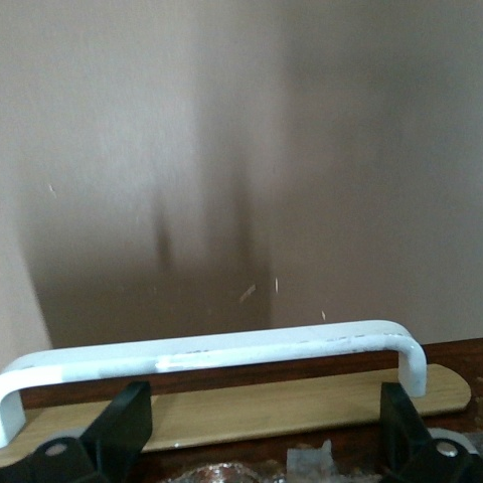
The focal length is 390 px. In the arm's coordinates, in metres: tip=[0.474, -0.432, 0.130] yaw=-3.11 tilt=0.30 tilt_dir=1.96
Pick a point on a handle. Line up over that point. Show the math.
Handle: pixel (59, 366)
Spot straight below the gripper: (265, 393)
Offset right in the image ≈ -0.073 m
Offset up in the image ≈ 0.028 m
Image right, in the arm's axes = (cos(yaw), sin(yaw)) = (cos(-3.11), sin(-3.11)) = (-1.000, -0.032)
Image up, in the arm's axes = (-sin(yaw), cos(yaw)) = (0.032, -1.000)
Move = offset right × image right + offset up × image up = -0.073 × (-1.000, -0.032) + 0.028 × (0.032, -1.000) = (0.074, -0.026) m
Target = tip + move = (0.474, -0.432) + (0.074, -0.026) = (0.548, -0.458) m
Length of the move = √(0.074² + (-0.026)²) = 0.078 m
Lined up already (within 0.02 m)? 0.078 ≥ 0.02, so no
